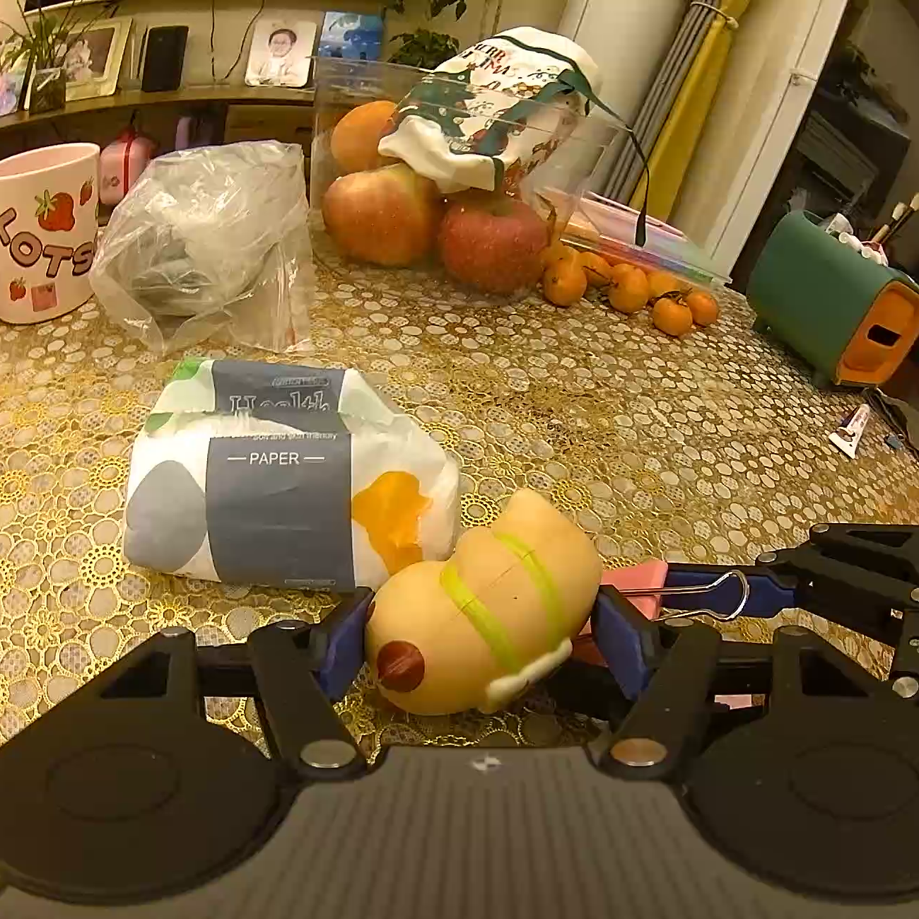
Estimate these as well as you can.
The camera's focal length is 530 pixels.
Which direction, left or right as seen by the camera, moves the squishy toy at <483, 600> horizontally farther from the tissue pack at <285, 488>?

right

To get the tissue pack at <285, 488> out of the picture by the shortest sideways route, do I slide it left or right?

left

